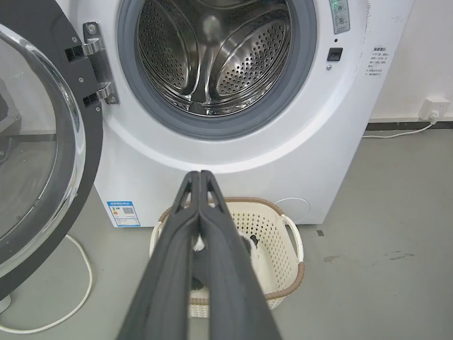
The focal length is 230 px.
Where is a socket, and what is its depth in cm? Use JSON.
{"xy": [435, 106], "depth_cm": 93.5}
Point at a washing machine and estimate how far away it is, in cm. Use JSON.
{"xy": [99, 81], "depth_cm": 41.3}
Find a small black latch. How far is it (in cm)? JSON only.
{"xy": [334, 55], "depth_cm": 38.6}
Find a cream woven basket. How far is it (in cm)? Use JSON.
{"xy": [261, 220], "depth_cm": 58.0}
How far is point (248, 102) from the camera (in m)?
0.48
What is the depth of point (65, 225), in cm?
38.3
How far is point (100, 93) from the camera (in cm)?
40.2
